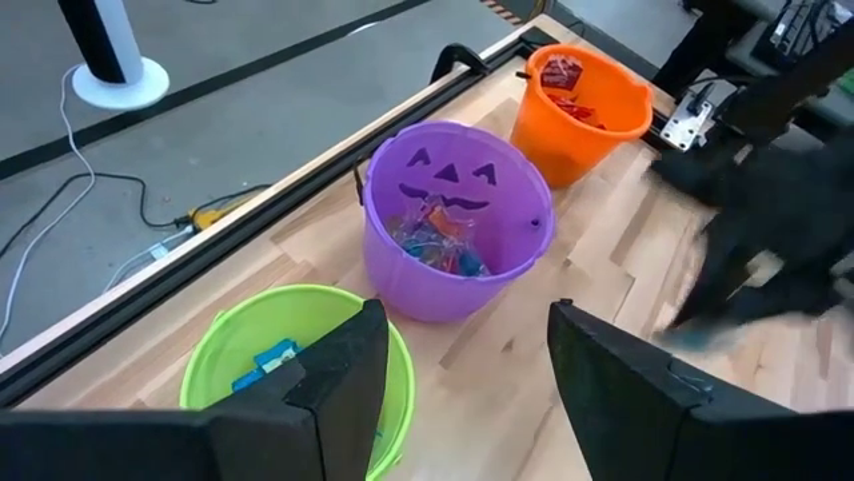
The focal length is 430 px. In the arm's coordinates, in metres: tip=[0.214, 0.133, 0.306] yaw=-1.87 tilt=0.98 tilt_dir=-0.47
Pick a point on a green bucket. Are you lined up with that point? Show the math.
Green bucket: at (240, 337)
Going straight down, the gripper lands at: (355, 479)
Offset right in the picture ≈ -0.100 m
Offset up in the picture ≈ 0.081 m
Picture right, in the arm's axes = (cos(yaw), sin(yaw)) = (cos(-1.87), sin(-1.87)) = (-0.295, -0.956)
Picture up, in the arm's axes = (-sin(yaw), cos(yaw)) = (0.956, -0.295)
Move = offset right × picture right + offset up × picture up = -0.100 × (-0.295, -0.956) + 0.081 × (0.956, -0.295) = (0.107, 0.072) m
Goal = tip + move = (0.214, 0.133) + (0.107, 0.072) = (0.321, 0.205) m
Distance to move = √(0.107² + 0.072²) = 0.129 m
Lined up (within 0.02 m)? 0.129 ≥ 0.02, so no
